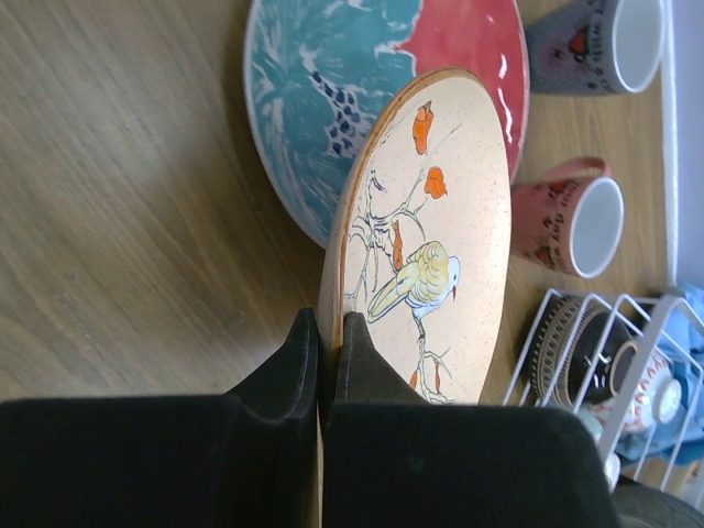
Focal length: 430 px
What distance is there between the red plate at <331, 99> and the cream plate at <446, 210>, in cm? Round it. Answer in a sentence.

Between the red plate at <331, 99> and the cream plate at <446, 210>, the distance is 9 centimetres.

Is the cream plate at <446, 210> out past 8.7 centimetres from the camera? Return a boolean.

True

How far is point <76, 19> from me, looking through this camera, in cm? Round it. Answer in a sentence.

The camera is separated from point <76, 19> by 18 centimetres.

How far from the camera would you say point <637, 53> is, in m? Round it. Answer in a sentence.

The z-distance from the camera to point <637, 53> is 0.28 metres.

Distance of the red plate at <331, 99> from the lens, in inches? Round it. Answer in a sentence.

Measured from the camera, the red plate at <331, 99> is 10 inches away.

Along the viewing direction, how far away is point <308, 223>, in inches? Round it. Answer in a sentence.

The z-distance from the camera to point <308, 223> is 9 inches.

